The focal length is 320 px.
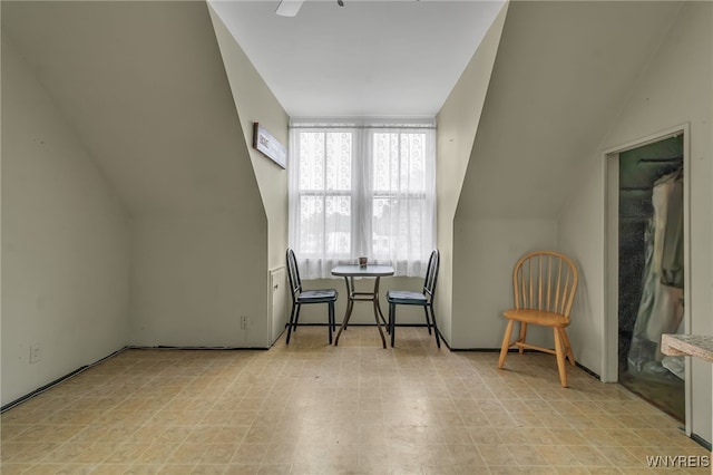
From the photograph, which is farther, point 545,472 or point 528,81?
point 528,81

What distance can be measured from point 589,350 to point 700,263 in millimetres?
1161

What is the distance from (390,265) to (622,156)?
2.25 meters

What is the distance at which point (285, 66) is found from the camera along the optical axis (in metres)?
2.67

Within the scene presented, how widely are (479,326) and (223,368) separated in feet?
7.55

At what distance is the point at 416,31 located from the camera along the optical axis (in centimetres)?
220

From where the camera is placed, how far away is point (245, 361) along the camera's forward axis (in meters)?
2.76

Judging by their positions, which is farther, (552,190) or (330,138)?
(330,138)

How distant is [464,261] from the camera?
305 centimetres

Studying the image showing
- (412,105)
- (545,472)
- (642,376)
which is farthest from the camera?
(412,105)

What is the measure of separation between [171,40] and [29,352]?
2.21m

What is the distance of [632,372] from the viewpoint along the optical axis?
7.57 ft

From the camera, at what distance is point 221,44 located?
2.08 m

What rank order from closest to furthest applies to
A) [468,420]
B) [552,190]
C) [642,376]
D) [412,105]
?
[468,420]
[642,376]
[552,190]
[412,105]

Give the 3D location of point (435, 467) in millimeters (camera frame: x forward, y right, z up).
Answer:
(1521, 371, -1088)

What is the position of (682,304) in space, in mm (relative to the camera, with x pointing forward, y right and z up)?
(1968, 1994, -413)

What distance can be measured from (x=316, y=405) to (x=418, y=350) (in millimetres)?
1274

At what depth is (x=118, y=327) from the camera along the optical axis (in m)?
2.96

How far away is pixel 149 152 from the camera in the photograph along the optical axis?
257 centimetres

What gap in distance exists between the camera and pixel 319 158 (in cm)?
371

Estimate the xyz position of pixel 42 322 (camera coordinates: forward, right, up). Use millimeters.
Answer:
(2197, -2143, -582)

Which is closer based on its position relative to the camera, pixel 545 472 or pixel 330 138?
pixel 545 472

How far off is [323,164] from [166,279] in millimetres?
2002
